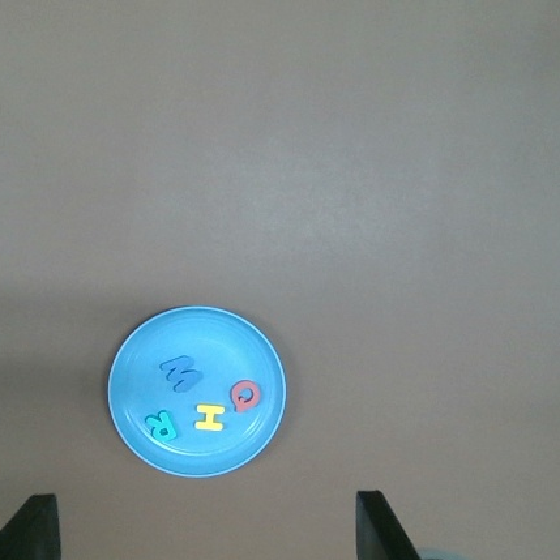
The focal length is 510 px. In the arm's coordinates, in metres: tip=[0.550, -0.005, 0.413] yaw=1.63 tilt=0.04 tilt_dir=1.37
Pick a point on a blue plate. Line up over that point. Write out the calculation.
Blue plate: at (196, 379)
Where the gripper would land: (213, 322)
Error right in the picture ≈ -0.021 m
Error up in the picture ≈ -0.065 m
Picture right, in the arm's axes = (cos(yaw), sin(yaw)) = (cos(1.63), sin(1.63)) = (-0.059, 0.998)
Picture up, in the arm's axes = (-sin(yaw), cos(yaw)) = (-0.998, -0.059)
Move = error right × picture right + error up × picture up = -0.021 × (-0.059, 0.998) + (-0.065) × (-0.998, -0.059) = (0.066, -0.017) m
New position = tip + move = (0.550, -0.005) + (0.066, -0.017) = (0.616, -0.022) m
Length of the move = √(0.066² + (-0.017)²) = 0.068 m
Lined up before moving (within 0.02 m)? 0.068 ≥ 0.02, so no
